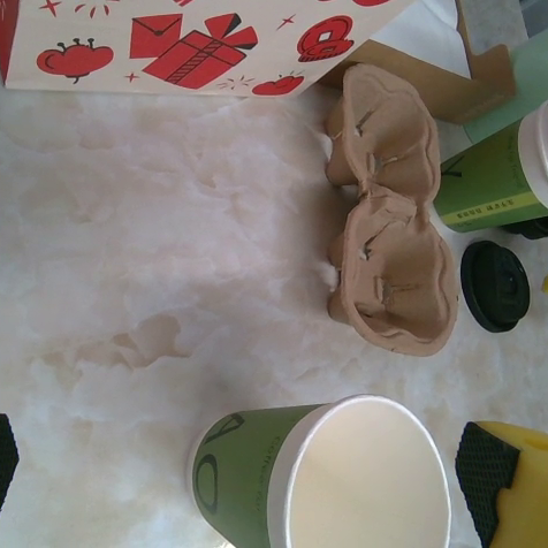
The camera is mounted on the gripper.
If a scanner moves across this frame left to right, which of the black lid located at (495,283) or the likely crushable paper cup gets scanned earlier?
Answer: the likely crushable paper cup
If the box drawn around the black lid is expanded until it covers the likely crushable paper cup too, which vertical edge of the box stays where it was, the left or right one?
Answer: right
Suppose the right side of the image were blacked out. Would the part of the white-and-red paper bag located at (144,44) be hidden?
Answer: no
